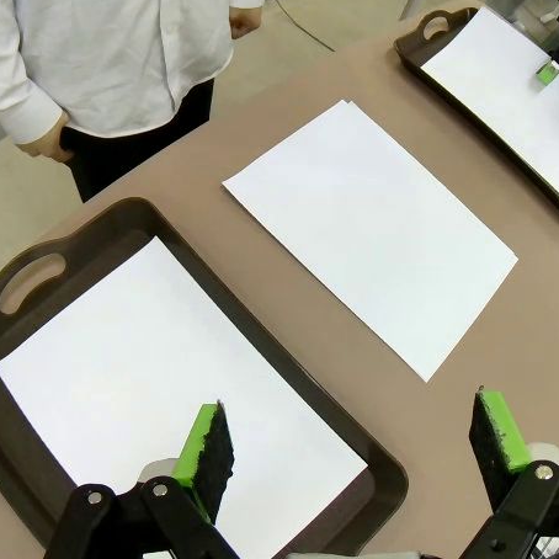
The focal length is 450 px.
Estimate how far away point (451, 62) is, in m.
0.65
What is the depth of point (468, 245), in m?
0.52
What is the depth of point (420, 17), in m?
0.66
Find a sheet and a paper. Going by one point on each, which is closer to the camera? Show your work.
Sheet: at (555, 122), depth: about 66.2 cm
Paper: at (345, 198), depth: about 49.7 cm
Comparison: 49.7 < 66.2
Closer: paper
